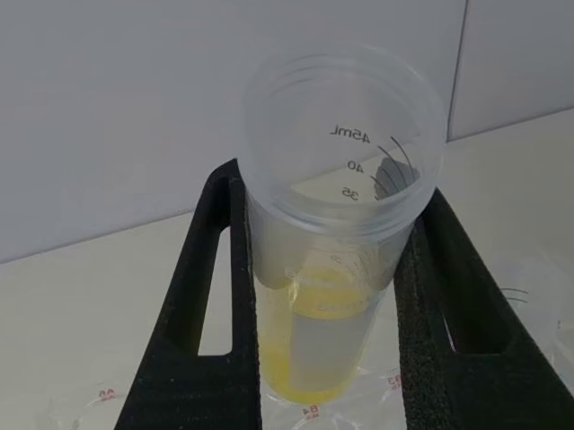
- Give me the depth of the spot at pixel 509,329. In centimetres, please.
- About 8.2 cm.
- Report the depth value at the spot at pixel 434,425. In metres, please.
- About 0.080 m.
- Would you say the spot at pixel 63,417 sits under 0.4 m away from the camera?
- Yes
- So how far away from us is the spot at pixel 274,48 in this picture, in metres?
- Close to 0.356 m.
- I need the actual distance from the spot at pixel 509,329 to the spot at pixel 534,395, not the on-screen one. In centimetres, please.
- 1.1 cm
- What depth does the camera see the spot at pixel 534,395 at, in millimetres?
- It's about 73 mm away.
